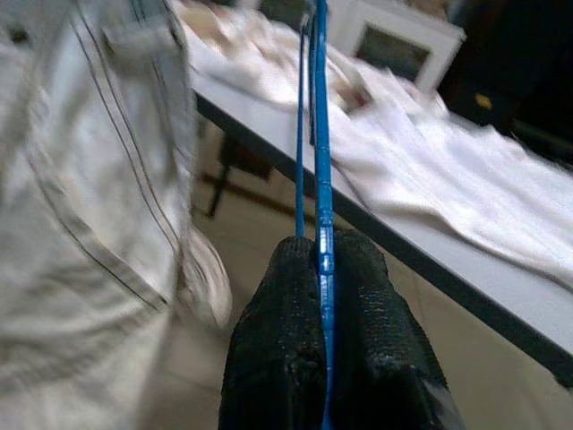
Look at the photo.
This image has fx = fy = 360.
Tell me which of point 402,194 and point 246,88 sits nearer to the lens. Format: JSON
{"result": "point 402,194"}
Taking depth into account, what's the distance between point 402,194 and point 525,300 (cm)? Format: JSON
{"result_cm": 11.5}
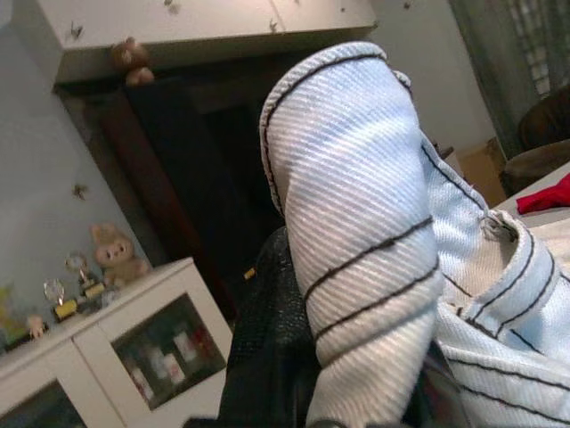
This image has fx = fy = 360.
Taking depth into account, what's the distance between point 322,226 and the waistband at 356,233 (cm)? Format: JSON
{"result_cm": 0.5}
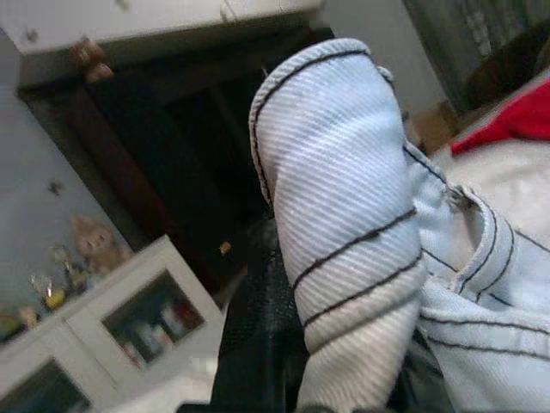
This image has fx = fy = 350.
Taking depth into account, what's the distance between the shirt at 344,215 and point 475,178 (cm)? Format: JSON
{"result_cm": 66.9}
